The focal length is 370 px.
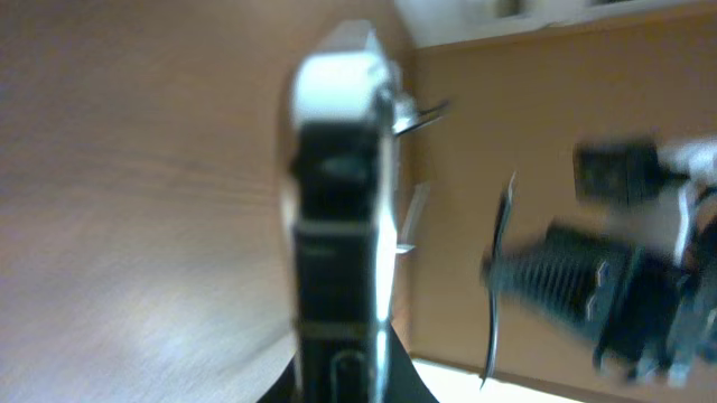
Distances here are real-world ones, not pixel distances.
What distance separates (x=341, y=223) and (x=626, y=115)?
3.022 ft

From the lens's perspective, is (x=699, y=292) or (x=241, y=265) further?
(x=241, y=265)

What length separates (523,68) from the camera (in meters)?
0.846

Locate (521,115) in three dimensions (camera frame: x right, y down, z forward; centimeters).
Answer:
(37.9, -20.2, 84.5)

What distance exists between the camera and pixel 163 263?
0.231 metres

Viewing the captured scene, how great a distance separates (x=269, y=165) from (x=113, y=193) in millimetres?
148

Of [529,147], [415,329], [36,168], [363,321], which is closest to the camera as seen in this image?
[363,321]

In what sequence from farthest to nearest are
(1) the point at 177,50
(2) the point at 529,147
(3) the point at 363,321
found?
(2) the point at 529,147 → (1) the point at 177,50 → (3) the point at 363,321

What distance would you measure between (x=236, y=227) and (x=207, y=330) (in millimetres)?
80

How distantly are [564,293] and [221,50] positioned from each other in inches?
11.40

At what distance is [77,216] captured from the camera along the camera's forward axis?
0.183 m

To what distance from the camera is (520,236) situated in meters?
0.845

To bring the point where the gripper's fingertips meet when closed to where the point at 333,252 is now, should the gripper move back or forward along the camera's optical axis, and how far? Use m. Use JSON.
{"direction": "back", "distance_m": 0.034}

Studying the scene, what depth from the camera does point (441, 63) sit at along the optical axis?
0.935 meters

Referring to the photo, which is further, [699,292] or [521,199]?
[521,199]

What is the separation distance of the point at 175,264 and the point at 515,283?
0.712ft

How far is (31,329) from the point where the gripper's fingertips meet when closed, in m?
0.168

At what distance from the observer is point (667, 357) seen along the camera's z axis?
0.198 m

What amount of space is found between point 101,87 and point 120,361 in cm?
15.3

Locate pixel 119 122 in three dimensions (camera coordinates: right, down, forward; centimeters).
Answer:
(-13.5, -4.5, 20.2)

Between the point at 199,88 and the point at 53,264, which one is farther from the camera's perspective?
the point at 199,88

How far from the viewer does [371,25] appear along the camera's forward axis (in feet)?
1.895

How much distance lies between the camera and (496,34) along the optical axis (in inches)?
34.05

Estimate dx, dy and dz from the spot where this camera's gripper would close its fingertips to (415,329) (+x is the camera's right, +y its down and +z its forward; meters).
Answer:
(0.147, 0.299, 0.852)

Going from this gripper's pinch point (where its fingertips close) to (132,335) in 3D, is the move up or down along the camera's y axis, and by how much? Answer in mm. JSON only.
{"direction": "down", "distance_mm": 45}

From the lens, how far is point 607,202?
0.243 meters

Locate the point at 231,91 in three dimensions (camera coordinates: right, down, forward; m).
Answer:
(-0.101, -0.088, 0.286)
